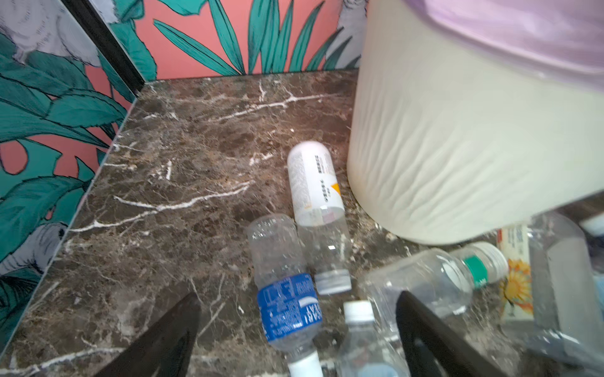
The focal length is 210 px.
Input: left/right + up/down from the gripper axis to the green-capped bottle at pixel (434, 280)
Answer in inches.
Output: right: 5.9 inches; down: 3.9 inches
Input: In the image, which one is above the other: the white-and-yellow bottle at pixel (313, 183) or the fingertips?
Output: the white-and-yellow bottle at pixel (313, 183)
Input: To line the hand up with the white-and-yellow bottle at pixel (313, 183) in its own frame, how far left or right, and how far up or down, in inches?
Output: right: 1.0 inches; down: 1.4 inches
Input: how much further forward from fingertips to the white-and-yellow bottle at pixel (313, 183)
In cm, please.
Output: 18.1 centimeters
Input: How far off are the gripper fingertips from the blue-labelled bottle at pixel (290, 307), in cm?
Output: 13.1 centimeters
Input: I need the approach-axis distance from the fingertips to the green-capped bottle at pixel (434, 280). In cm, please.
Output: 9.4 centimeters
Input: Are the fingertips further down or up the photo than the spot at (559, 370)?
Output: up
